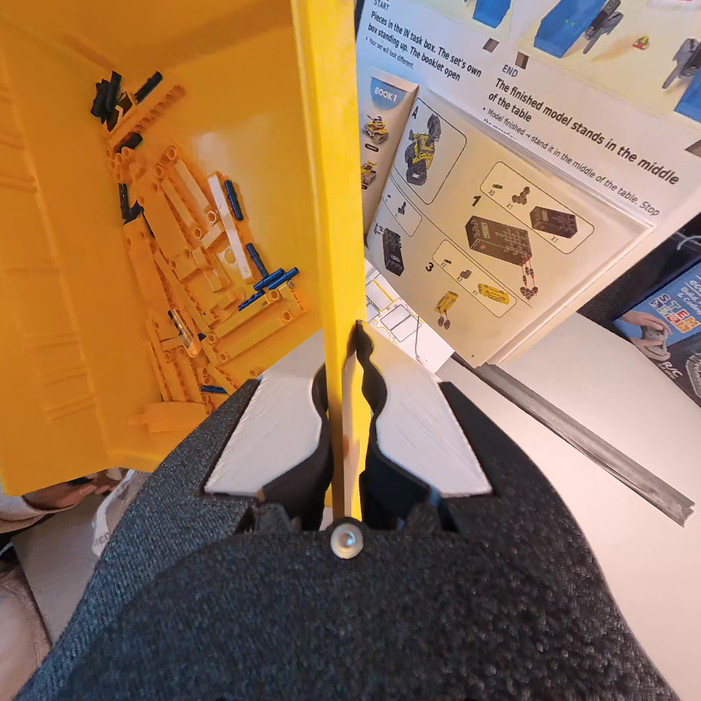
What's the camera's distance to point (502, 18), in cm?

17.5 centimeters.

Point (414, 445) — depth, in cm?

7.4 centimeters.

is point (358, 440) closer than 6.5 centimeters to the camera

Nope.

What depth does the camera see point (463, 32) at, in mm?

193 millimeters.

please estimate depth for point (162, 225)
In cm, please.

20.2 centimeters.

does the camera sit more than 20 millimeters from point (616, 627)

Yep.

